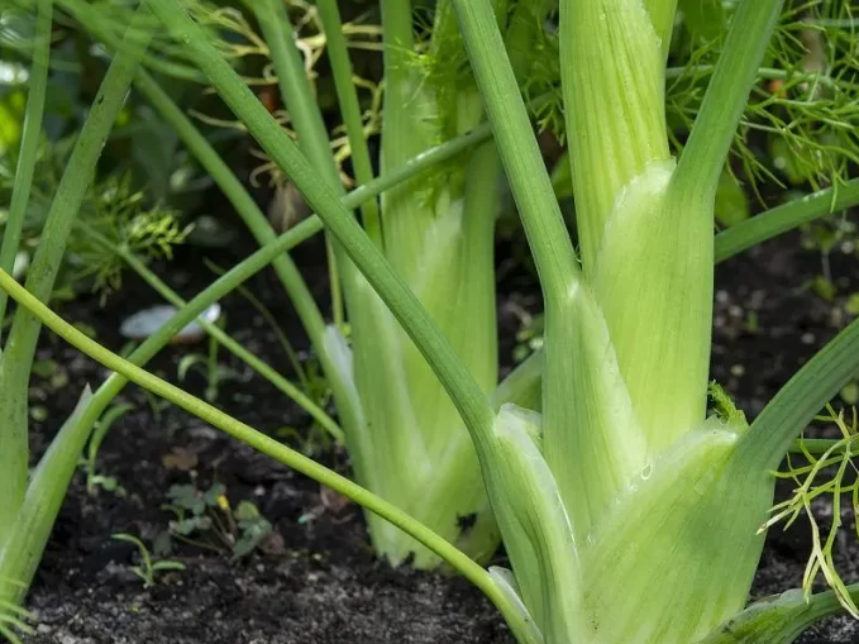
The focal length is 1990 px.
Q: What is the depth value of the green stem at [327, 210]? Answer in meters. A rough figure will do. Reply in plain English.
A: It's about 0.59 meters away.
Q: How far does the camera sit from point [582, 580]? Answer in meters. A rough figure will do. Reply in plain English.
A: Roughly 0.61 meters.
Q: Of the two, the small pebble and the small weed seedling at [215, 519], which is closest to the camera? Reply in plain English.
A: The small weed seedling is the nearer one.
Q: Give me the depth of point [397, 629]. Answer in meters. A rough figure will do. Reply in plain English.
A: That's 0.69 meters.
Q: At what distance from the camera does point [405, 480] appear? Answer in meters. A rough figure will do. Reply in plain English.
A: Roughly 0.72 meters.
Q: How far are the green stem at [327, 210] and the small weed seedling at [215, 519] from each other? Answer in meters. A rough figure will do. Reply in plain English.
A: About 0.20 meters, straight-line.
